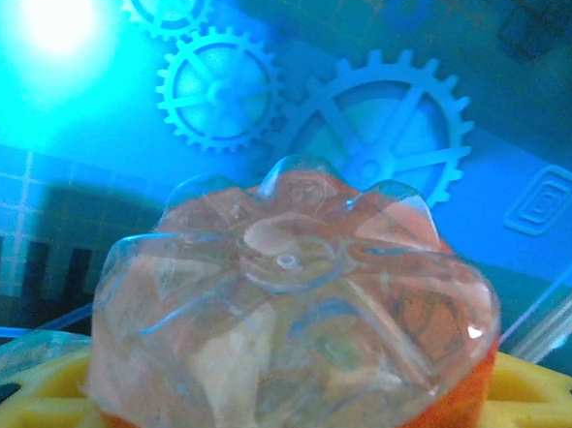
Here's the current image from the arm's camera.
(1) Depth of pixel 55,211 from the viewer in centimeters?
Solution: About 39.4 centimeters
(2) Hey, which is nearer the camera, pixel 73,15 or pixel 79,220?
Solution: Pixel 73,15
(3) What's the depth of pixel 296,136 in this frame in centimeters?
Solution: About 42.1 centimeters
(4) Quick check: how far is pixel 55,211 from pixel 548,15 in centimeters?
Solution: About 58.0 centimeters
(5) How far away does pixel 548,15 sit from the point where this was shot in centimeters?
Solution: About 41.5 centimeters
(6) What's the depth of pixel 117,156 in this frame in centimeters?
Solution: About 38.0 centimeters
(7) Pixel 420,122 is less than 100 centimeters from camera, true?
Solution: Yes
